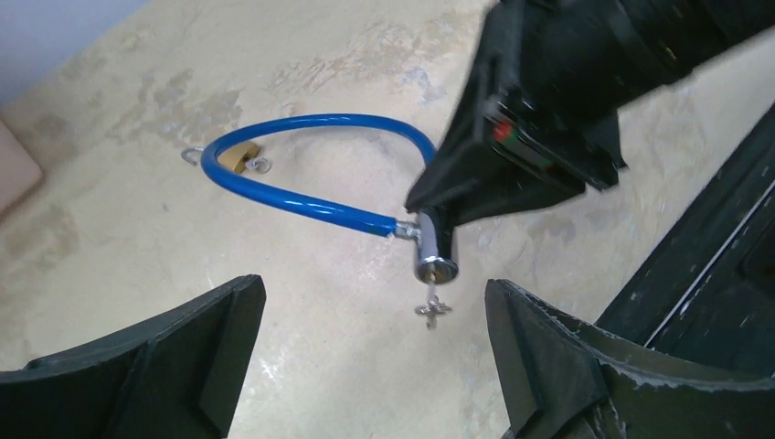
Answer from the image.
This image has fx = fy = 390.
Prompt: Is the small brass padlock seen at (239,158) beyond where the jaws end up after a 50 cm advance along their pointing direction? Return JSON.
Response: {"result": false}

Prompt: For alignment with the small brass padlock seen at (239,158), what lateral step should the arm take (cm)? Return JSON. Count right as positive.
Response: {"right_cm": -14.8}

